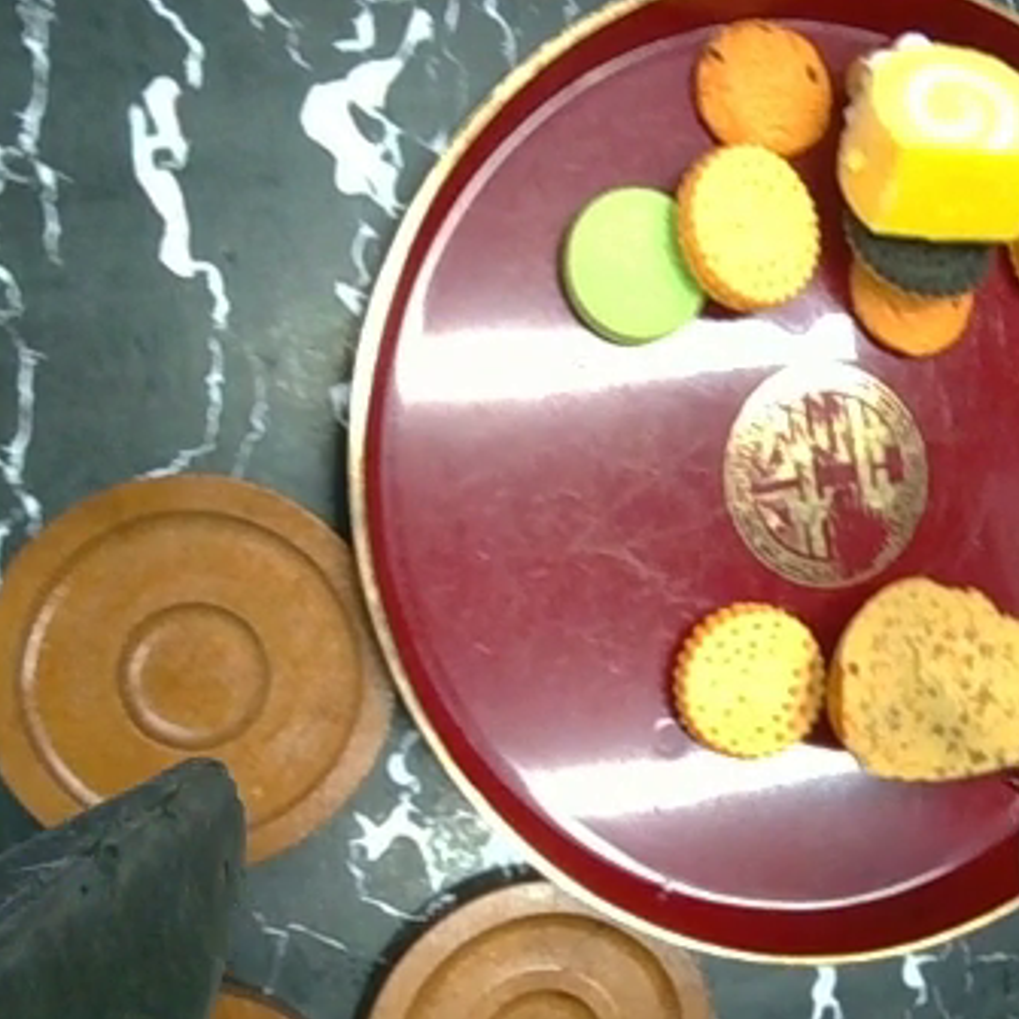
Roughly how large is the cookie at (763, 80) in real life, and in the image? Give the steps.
True size ~ 3.8 cm
Edges: (763, 22), (763, 147)
Apparent size = 147 - 22 = 125 px
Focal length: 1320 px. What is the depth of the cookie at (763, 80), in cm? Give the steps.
Depth = focal length * true size / apparent size = 1320 * 3.8 / 125 = 40.1 cm
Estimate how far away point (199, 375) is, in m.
0.362
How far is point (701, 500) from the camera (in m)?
0.406
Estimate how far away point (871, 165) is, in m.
0.378
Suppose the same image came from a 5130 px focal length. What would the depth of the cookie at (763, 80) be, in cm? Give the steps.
Depth = focal length * true size / apparent size = 5130 * 3.8 / 125 = 156.0 cm
